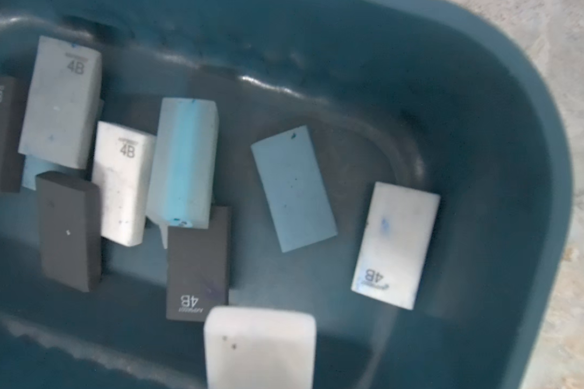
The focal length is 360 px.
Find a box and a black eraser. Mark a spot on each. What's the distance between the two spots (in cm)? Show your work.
Box: at (485, 122), depth: about 10.9 cm
Black eraser: at (196, 261), depth: about 14.5 cm
Difference in the image plane: about 10.3 cm
Depth difference = 14.5 - 10.9 = 3.6 cm
Distance = sqrt(difference in the image plane^2 + depth difference^2) = sqrt(10.3^2 + 3.6^2) = 10.9 cm
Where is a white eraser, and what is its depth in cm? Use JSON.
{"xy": [258, 362], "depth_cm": 8.2}
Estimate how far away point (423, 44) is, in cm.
10.2
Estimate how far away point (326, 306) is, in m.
0.16
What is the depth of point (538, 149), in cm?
9.5
